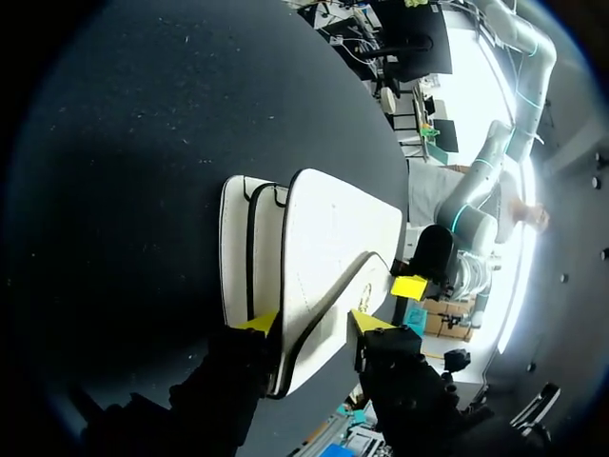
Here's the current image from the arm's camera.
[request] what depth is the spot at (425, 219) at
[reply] About 103.5 cm
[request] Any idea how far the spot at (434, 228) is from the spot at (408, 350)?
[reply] About 27.8 cm
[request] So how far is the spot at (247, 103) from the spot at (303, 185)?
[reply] About 8.4 cm
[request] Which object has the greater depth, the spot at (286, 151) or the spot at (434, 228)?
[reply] The spot at (434, 228)
